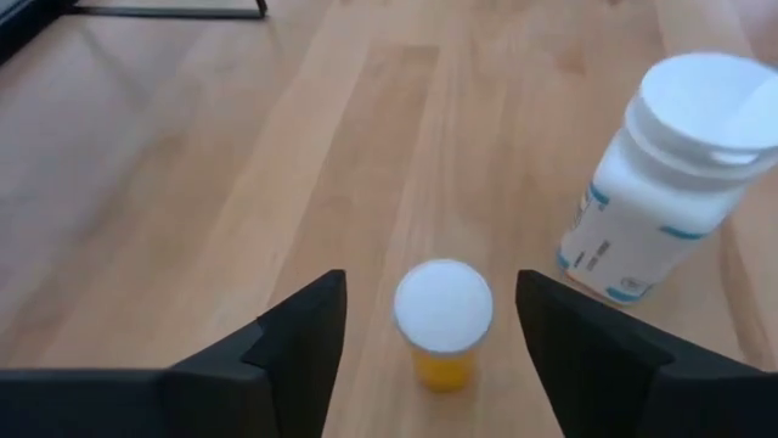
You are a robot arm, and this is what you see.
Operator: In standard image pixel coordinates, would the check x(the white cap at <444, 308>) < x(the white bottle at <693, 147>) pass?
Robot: yes
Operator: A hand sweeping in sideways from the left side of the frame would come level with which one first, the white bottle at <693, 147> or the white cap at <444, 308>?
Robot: the white cap
